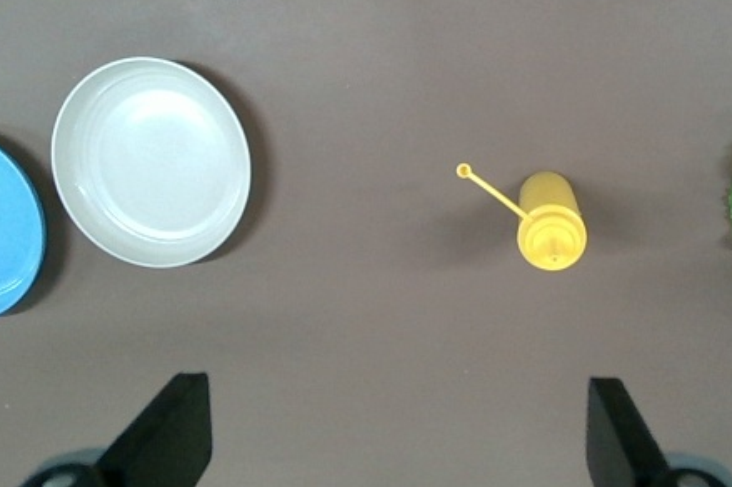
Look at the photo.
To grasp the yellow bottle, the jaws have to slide right.
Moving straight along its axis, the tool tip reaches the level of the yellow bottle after 27.2 centimeters.
